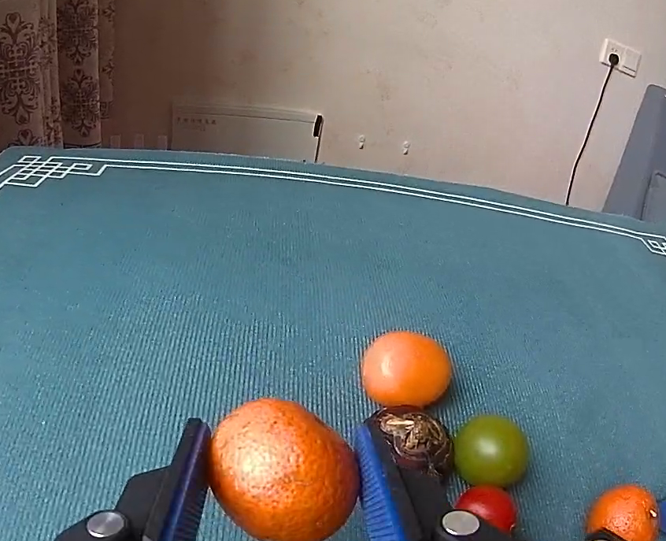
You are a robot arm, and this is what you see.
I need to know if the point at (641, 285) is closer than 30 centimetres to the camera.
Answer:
no
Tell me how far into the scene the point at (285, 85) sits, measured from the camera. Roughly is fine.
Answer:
Roughly 127 centimetres.
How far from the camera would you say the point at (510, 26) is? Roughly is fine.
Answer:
Around 124 centimetres.
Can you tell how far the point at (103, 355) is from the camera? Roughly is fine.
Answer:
Approximately 21 centimetres.
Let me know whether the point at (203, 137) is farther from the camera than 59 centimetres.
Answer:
yes
